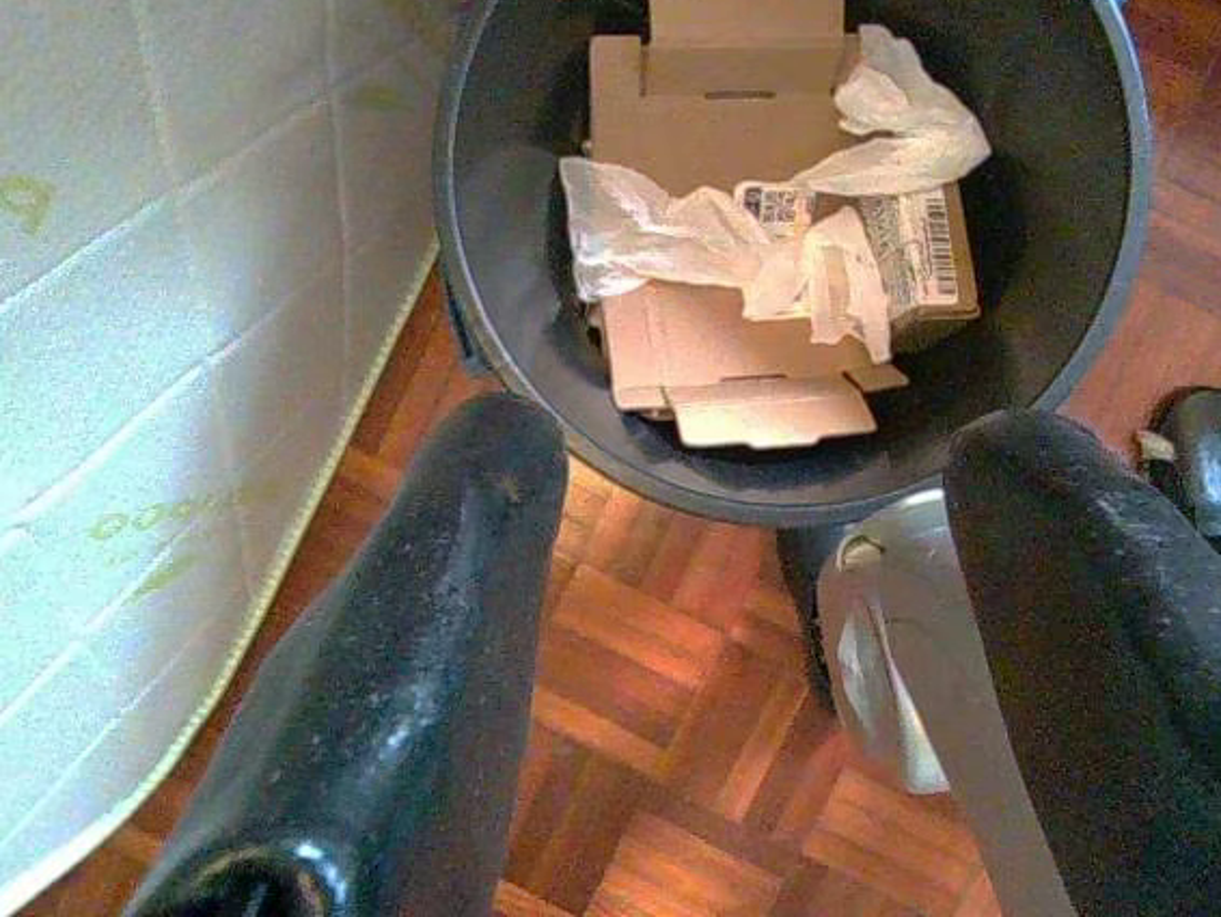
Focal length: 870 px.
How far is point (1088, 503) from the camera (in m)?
0.076
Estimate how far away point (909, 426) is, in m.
0.446
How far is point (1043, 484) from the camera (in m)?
0.082
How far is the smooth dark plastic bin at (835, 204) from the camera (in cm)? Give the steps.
Real size ≈ 29.3 cm
Edges: (438, 204), (1150, 204)
Apparent size = 1150 − 438 = 712 px
Distance = focal length × real size / apparent size = 870 × 29.3 / 712 = 35.8 cm
